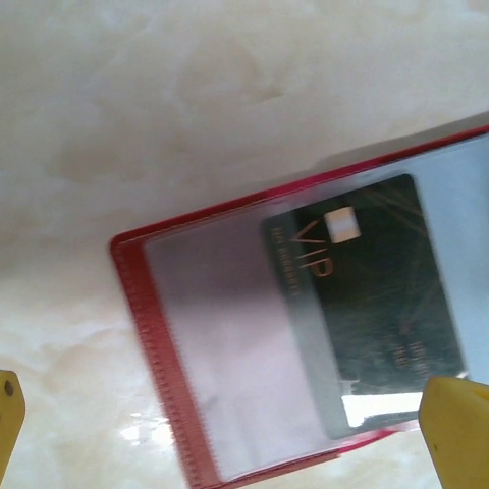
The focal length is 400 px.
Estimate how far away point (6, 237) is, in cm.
14.4
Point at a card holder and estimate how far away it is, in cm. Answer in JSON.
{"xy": [299, 308], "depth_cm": 15.0}
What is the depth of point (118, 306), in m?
0.148
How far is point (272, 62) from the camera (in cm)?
14.1
